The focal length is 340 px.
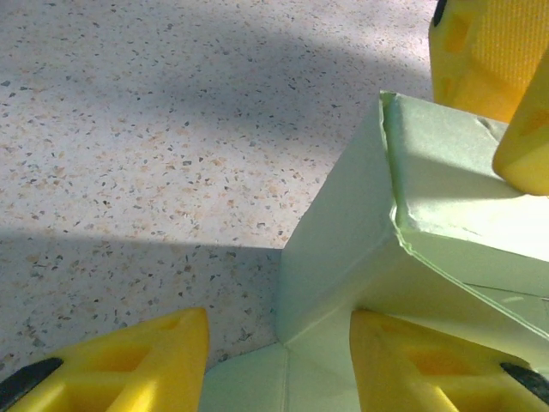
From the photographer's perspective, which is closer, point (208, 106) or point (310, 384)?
point (310, 384)

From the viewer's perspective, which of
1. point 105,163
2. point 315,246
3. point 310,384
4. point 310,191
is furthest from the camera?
point 310,191

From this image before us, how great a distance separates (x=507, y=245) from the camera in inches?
2.60

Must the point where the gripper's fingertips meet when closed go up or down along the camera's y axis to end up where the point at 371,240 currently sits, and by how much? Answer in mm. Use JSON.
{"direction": "up", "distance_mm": 27}

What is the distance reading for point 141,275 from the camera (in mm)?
143

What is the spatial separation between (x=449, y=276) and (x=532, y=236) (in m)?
0.019

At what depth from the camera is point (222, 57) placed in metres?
0.230

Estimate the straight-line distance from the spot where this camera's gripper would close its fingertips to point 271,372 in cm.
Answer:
5.4

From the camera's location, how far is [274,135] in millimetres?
203

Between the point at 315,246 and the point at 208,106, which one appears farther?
the point at 208,106

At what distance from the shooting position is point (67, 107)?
0.178 metres

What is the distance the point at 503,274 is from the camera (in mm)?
71

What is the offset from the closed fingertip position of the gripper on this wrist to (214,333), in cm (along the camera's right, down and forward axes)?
(-2.6, 1.9, 4.5)

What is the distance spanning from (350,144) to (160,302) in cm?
10.0

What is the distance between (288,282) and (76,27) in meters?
0.211

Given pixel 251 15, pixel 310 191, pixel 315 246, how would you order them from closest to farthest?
1. pixel 315 246
2. pixel 310 191
3. pixel 251 15

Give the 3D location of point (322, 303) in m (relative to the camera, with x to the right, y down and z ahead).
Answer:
(0.014, 0.028, 0.096)

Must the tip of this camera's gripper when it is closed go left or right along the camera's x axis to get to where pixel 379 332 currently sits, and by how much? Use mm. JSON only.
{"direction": "right", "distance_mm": 22}

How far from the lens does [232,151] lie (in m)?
0.189

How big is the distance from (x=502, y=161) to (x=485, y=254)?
0.070 ft

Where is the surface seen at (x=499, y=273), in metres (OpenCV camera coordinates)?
(0.048, 0.015, 0.071)

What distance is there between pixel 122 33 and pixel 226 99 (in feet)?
0.281

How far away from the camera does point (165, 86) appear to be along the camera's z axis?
0.666 ft

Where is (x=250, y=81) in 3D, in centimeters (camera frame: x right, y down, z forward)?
(-1.6, -8.3, 22.4)

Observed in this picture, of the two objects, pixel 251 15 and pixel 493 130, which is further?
pixel 251 15

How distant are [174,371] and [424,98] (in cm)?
26.6

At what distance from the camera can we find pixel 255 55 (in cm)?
24.0
